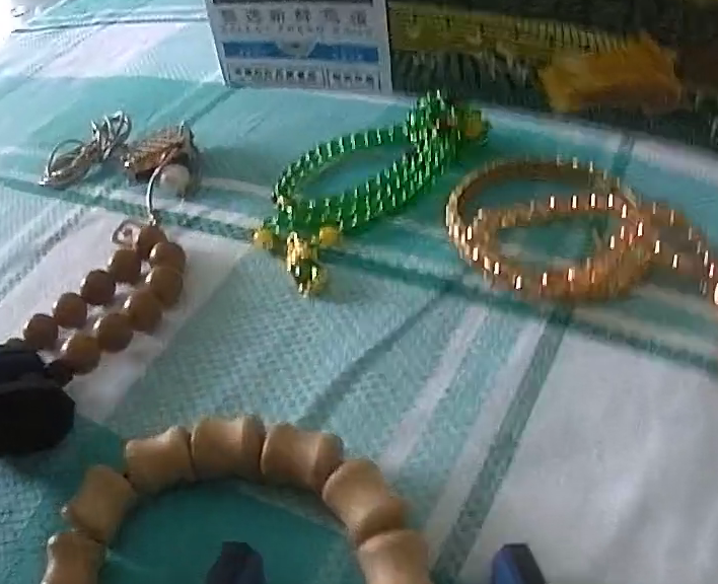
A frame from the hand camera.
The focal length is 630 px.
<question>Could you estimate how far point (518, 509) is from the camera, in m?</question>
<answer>0.128 meters</answer>
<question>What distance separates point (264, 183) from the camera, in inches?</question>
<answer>8.8 inches</answer>
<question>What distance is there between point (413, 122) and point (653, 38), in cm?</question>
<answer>9.6 centimeters</answer>
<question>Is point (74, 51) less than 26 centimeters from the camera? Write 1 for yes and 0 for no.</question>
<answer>0</answer>
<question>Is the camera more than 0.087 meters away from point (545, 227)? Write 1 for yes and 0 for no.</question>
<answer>1</answer>
